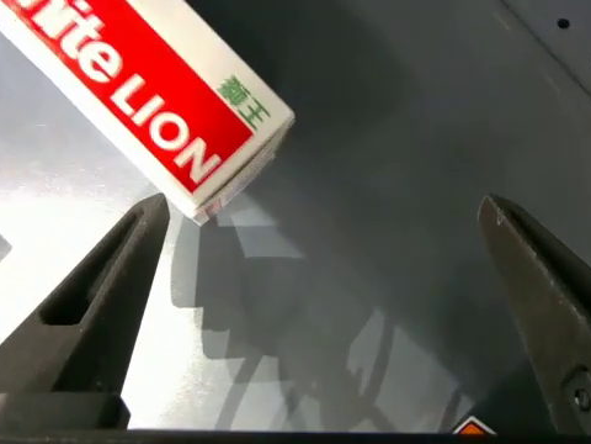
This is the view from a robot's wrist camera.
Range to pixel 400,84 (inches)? 7.4 inches
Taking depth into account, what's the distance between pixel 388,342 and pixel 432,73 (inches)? 4.9 inches
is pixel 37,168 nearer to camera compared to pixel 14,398 No
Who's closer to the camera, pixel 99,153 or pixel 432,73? Pixel 99,153
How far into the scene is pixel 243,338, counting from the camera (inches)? 6.6 inches
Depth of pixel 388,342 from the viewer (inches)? 7.1 inches
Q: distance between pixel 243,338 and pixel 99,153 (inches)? 3.8 inches
